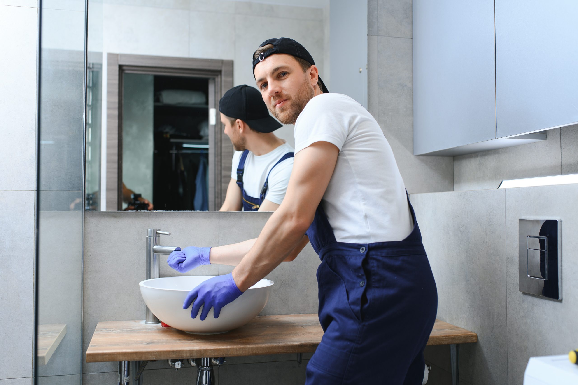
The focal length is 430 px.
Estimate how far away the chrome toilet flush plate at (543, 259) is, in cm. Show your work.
Edges: (540, 218), (540, 296)
Actual size ≈ 20.6 cm
Size in the image = 296 − 218 = 78 px
Distance = focal length × actual size / size in the image = 430 × 20.6 / 78 = 113.6 cm
